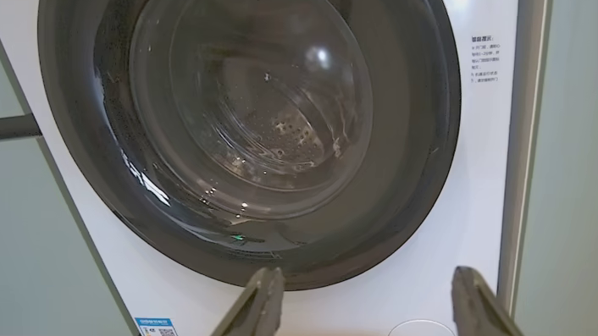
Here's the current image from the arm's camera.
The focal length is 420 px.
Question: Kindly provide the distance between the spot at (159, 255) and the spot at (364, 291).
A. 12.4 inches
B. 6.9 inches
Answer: A

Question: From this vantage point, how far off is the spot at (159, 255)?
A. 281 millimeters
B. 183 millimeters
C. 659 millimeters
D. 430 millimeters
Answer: C

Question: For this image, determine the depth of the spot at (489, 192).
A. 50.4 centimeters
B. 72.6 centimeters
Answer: A

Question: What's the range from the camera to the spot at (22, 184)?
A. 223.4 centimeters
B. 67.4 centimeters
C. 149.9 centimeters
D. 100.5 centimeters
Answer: B

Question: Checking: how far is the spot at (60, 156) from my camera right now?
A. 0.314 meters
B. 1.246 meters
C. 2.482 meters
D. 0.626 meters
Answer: D

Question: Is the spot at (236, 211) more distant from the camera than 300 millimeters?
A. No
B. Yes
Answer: B

